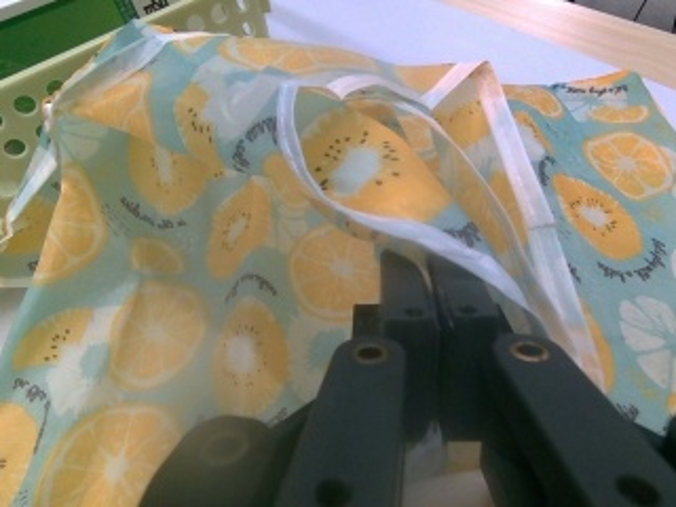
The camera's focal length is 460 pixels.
range to the bag @ [252, 263] = 18 cm.
the surface at [467, 237] depth from viewpoint = 10 cm.
greater camera distance (the surface at [594, 98], the surface at [425, 62]) = The surface at [425, 62].
the surface at [205, 410] depth beyond the surface at [423, 269] = 8 cm.
distance camera to the surface at [161, 189] = 18 cm.
measured distance the surface at [586, 170] to the bag @ [252, 263] = 18 cm.
the surface at [586, 170] z-depth = 23 cm.
point-to-point distance the surface at [161, 189]–the surface at [594, 98] = 24 cm.
